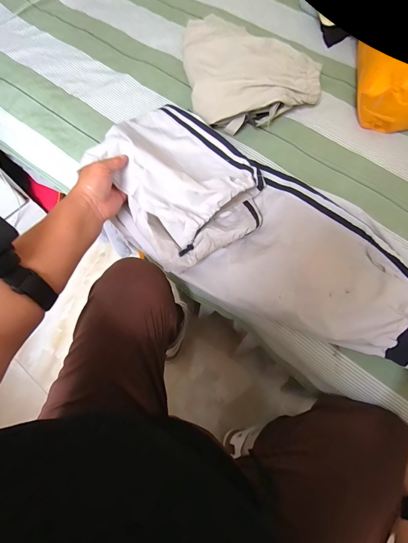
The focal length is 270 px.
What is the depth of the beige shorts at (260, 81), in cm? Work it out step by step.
Opposite edges: (183, 67), (321, 67)
Real size ≈ 27.7 cm
Apparent size = 321 - 183 = 138 px
Depth = focal length · real size / apparent size = 270 · 27.7 / 138 = 54.2 cm
